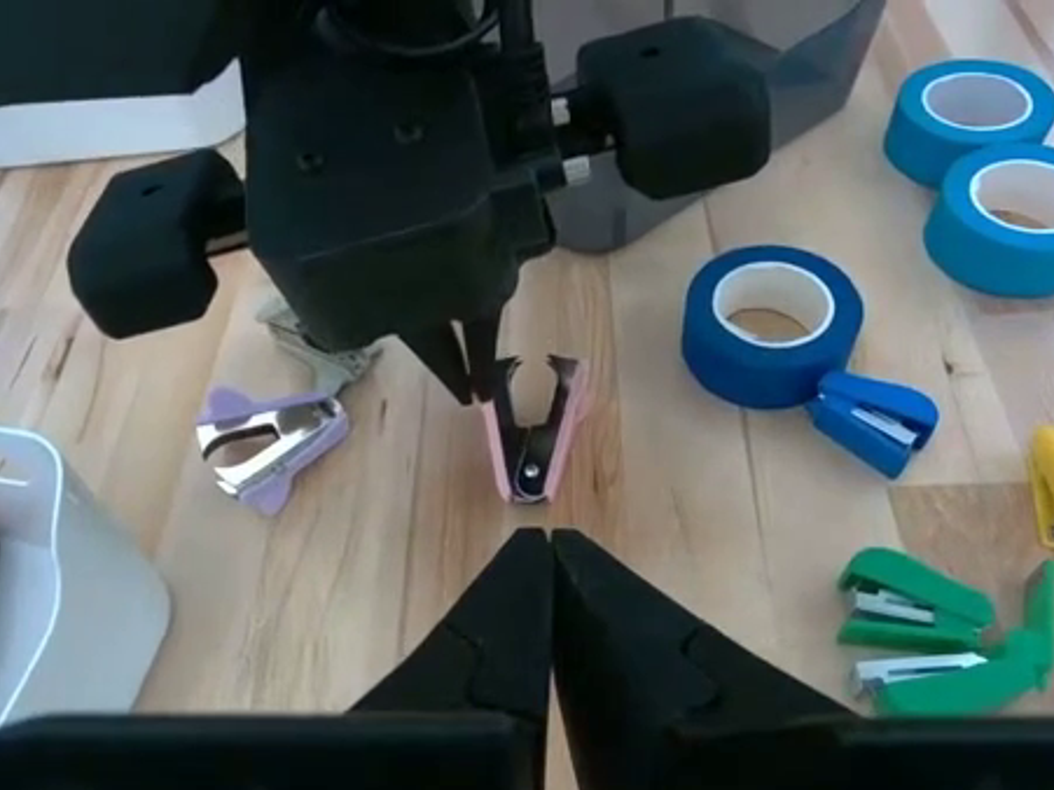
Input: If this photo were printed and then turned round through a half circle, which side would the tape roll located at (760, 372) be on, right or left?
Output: Left.
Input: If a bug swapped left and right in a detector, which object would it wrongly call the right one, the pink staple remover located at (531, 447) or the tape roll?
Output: The pink staple remover.
